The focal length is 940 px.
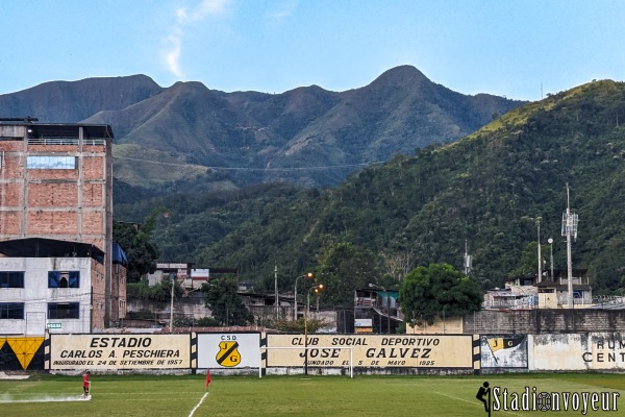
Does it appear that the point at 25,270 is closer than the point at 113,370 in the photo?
No

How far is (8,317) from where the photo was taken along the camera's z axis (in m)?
79.2

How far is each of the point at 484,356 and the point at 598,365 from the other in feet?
24.4

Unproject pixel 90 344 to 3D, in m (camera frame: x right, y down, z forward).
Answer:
(-14.44, 8.82, 60.88)

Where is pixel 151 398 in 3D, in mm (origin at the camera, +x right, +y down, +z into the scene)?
(-6757, 7981, 39375)

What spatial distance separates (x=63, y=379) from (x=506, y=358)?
2853cm

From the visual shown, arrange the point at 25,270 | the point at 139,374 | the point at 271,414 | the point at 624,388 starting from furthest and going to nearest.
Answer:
1. the point at 25,270
2. the point at 139,374
3. the point at 624,388
4. the point at 271,414

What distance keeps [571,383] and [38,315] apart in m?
47.3

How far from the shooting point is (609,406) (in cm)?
3438

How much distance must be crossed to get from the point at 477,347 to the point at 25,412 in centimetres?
3540

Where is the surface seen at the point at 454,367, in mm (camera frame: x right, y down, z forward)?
(9353, 10449, 61688)

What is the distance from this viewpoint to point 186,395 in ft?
134

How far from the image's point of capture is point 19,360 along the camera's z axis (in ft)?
199

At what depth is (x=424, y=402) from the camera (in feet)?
120

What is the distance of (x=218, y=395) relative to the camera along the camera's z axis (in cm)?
4041

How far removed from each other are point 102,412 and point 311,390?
1394 centimetres

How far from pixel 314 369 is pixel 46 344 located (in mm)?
17495

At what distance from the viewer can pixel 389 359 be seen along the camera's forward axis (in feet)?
202

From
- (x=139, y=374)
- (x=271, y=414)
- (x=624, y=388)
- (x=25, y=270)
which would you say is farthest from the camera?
(x=25, y=270)

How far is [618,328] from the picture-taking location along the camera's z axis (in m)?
79.9

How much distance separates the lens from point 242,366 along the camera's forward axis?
60.5 m

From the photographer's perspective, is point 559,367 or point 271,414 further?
point 559,367
